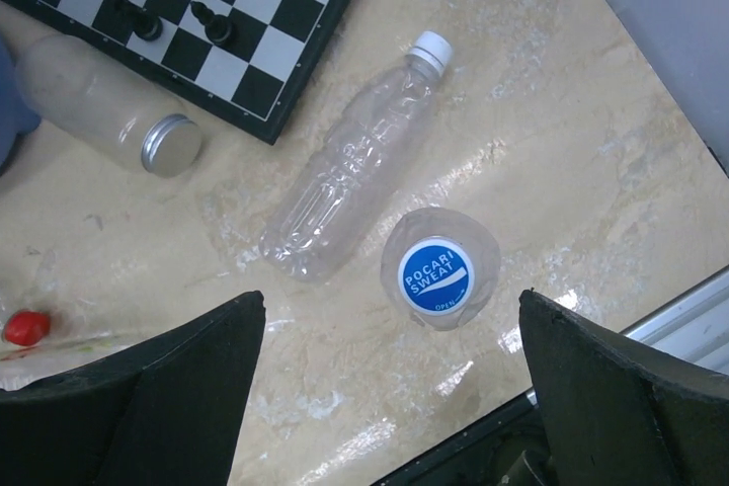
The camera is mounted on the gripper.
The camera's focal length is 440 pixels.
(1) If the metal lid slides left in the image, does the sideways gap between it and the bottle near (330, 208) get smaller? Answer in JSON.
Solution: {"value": "no"}
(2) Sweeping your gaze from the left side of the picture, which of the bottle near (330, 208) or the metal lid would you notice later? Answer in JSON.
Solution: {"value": "the bottle"}
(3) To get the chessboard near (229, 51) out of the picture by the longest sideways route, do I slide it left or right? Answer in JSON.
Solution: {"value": "right"}
